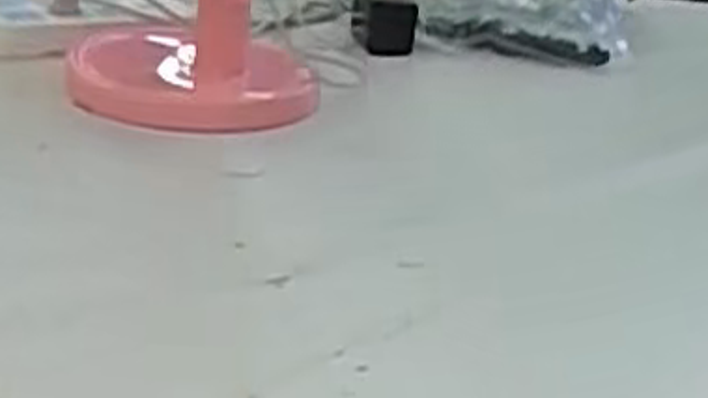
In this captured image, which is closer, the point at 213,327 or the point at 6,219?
the point at 213,327

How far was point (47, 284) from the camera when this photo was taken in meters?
0.663

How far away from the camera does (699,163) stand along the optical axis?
37.67 inches

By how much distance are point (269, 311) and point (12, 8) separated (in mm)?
530

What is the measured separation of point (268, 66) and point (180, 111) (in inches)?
3.18

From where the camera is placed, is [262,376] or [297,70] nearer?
[262,376]

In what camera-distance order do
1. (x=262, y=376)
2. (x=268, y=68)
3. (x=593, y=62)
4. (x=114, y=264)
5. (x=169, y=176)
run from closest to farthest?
1. (x=262, y=376)
2. (x=114, y=264)
3. (x=169, y=176)
4. (x=268, y=68)
5. (x=593, y=62)

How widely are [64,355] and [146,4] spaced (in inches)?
21.99

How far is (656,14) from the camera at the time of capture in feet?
4.634

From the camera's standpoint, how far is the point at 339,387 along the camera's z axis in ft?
1.981

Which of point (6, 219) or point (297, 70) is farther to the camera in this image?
point (297, 70)

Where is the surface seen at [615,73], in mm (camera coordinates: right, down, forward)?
(238, -114, 1170)

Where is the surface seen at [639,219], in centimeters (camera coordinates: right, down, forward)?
(20.6, 1.5, 93.4)

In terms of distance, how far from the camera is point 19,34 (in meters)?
1.037

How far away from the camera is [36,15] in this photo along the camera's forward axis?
1078 millimetres

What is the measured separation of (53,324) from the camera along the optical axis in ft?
2.077

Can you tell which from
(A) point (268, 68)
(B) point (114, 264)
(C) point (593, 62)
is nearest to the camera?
(B) point (114, 264)

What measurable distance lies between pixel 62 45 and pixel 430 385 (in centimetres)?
55.1

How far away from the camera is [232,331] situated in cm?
63.1

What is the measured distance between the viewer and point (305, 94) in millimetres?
961

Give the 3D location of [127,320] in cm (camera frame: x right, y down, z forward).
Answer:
(-11.1, 6.0, 64.3)

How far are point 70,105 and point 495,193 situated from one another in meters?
0.313

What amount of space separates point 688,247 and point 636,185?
0.091m
